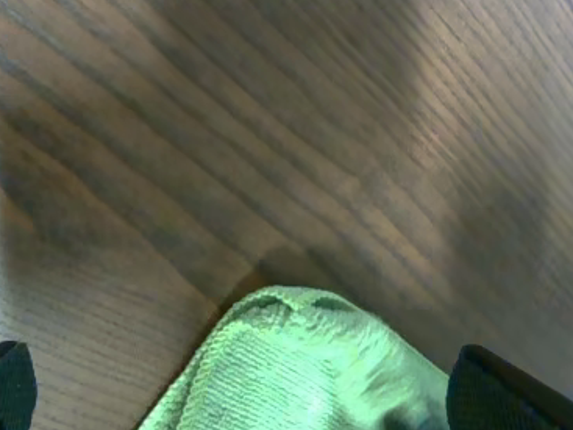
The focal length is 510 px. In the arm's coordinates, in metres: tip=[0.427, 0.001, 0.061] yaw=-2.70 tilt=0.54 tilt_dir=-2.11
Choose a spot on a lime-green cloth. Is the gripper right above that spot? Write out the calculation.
Lime-green cloth: at (306, 393)
Going straight down, the gripper lands at: (130, 265)
Error right in the picture ≈ 0.060 m
Error up in the picture ≈ -0.051 m
Picture right, in the arm's axes = (cos(yaw), sin(yaw)) = (cos(-2.70), sin(-2.70)) = (-0.904, -0.427)
Picture up, in the arm's axes = (-sin(yaw), cos(yaw)) = (0.427, -0.904)
Move = error right * picture right + error up * picture up = 0.060 * (-0.904, -0.427) + (-0.051) * (0.427, -0.904) = (-0.076, 0.020) m
Target = tip + move = (0.427, 0.001) + (-0.076, 0.020) = (0.351, 0.021) m
Distance to move = sqrt((-0.076)^2 + 0.020^2) = 0.079 m
Lined up (within 0.02 m)? 0.079 >= 0.02, so no
